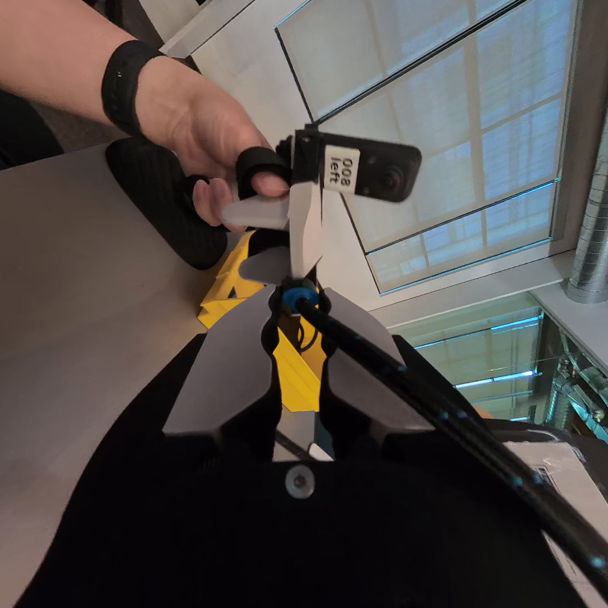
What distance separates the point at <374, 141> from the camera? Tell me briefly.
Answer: Close to 8.2 in.
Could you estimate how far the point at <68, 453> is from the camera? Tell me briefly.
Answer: The camera is 7.4 in from the point at <68, 453>.
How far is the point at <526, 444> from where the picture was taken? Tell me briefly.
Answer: Depth: 16.6 in.
